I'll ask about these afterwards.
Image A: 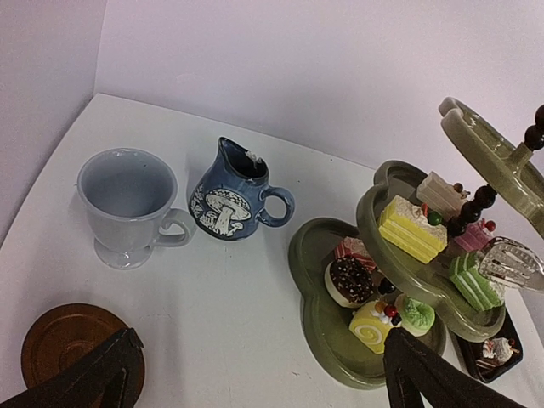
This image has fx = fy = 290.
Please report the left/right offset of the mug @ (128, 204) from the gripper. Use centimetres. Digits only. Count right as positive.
-13.6
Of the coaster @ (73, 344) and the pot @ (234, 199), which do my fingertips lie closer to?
coaster
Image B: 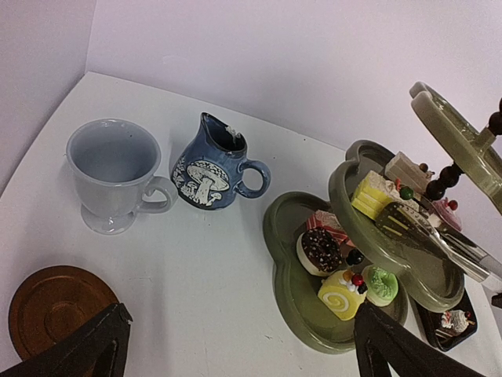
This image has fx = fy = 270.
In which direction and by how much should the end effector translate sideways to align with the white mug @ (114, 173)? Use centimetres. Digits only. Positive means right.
-13.7
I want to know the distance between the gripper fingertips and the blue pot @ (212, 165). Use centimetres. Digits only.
22.8
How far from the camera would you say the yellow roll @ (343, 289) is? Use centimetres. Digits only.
28.9
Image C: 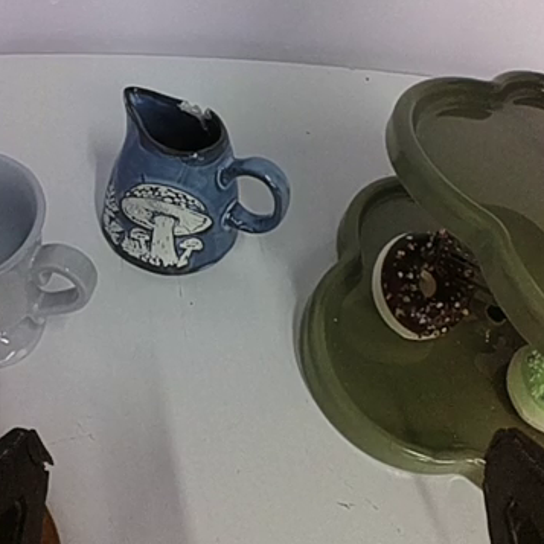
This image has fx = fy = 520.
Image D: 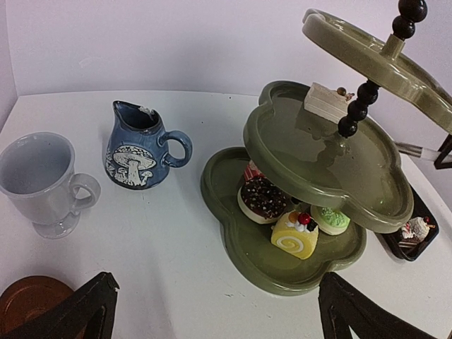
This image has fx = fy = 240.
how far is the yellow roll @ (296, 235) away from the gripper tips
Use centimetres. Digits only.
20.6
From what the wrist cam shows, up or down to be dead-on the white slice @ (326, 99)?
up
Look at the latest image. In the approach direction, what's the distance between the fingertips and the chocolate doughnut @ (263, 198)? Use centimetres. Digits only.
20.4
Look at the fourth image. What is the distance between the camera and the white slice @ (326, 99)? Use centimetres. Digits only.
28.3
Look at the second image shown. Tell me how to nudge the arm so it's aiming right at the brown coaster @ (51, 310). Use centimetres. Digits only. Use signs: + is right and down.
(-16.8, 8.7)
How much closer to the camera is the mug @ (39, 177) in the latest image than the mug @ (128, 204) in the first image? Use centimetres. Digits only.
5.0
